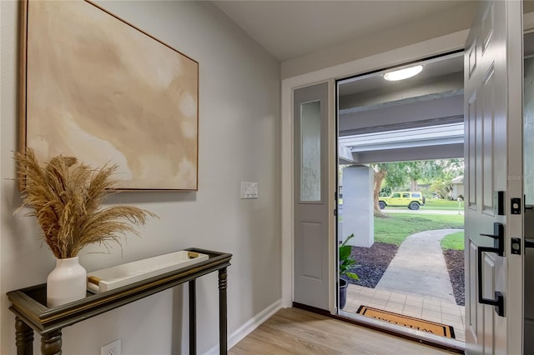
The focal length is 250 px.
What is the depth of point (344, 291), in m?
2.62
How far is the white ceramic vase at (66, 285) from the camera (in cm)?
82.9
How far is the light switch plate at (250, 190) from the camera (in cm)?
210.0
